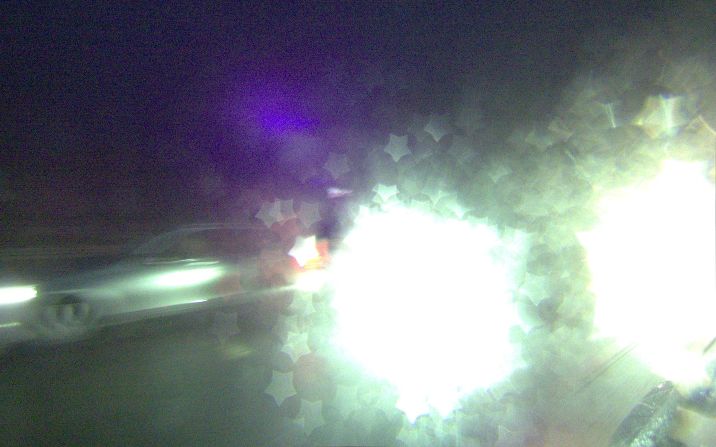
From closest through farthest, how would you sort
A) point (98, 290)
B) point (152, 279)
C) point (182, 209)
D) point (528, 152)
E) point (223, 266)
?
point (98, 290) < point (152, 279) < point (223, 266) < point (182, 209) < point (528, 152)

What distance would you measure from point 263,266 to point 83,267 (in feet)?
7.72

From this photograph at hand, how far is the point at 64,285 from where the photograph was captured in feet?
15.4

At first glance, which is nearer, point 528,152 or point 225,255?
point 225,255

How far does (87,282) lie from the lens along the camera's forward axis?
4.72 metres

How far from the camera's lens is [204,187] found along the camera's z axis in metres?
30.9

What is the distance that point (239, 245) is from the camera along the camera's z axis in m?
6.01

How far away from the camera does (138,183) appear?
148 ft

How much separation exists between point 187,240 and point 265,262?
1.22 metres

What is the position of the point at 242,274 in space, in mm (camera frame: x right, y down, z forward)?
(-1706, 823, 5715)

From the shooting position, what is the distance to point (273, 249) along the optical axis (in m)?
6.23

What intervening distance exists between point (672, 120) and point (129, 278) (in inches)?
221

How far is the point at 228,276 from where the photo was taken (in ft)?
18.2

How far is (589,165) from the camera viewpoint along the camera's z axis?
77641 mm

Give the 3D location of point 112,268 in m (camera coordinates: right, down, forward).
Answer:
(-3.07, 0.61, 4.72)

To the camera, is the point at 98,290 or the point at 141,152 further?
the point at 141,152

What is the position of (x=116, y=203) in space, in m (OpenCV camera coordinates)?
(-27.23, -1.69, 42.68)

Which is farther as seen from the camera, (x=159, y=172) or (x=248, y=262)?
(x=159, y=172)

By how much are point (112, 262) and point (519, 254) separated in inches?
198

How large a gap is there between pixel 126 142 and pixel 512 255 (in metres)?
50.6

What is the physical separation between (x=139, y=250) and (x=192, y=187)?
2910cm

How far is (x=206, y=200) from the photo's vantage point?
101ft

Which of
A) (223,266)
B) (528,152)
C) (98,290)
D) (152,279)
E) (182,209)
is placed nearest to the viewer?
(98,290)
